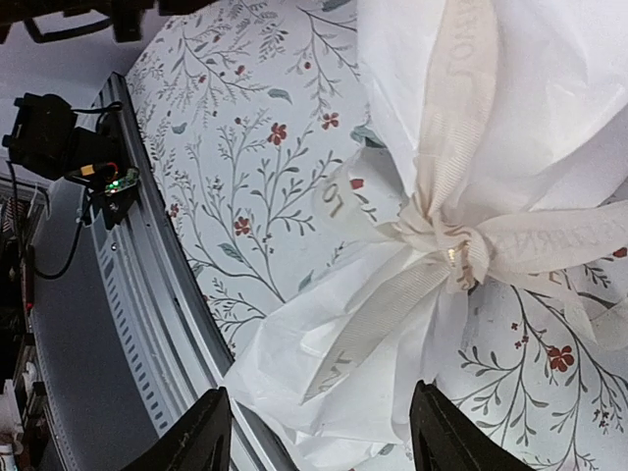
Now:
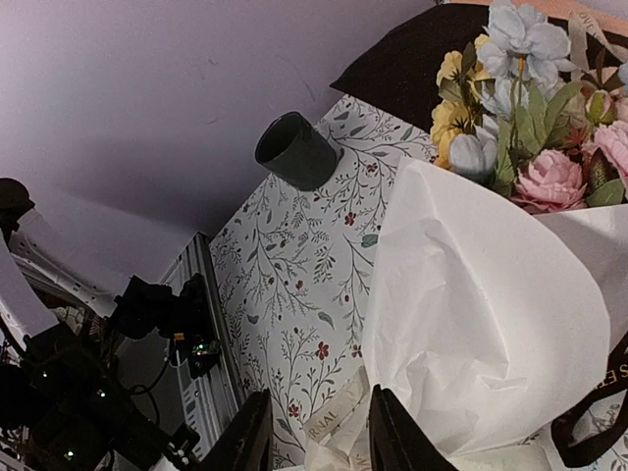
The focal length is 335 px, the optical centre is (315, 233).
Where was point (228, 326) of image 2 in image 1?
[148, 150]
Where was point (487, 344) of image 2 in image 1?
[551, 36]
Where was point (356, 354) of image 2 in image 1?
[329, 125]
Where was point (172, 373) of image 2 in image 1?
[86, 235]
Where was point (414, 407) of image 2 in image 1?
[470, 117]
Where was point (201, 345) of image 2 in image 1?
[116, 182]
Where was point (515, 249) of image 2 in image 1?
out of view
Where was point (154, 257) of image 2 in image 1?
hidden
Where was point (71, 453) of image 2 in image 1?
moved
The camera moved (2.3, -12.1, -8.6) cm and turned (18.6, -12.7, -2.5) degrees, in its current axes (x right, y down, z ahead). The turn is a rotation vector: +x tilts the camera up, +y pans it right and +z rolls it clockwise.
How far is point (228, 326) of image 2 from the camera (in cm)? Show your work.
In image 1: (148, 150)
Lens distortion: too large to triangulate
Depth by eye ≈ 48.1 cm
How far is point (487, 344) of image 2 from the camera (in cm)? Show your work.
In image 1: (551, 36)
Lens distortion: too large to triangulate
Depth by eye ≈ 18.9 cm
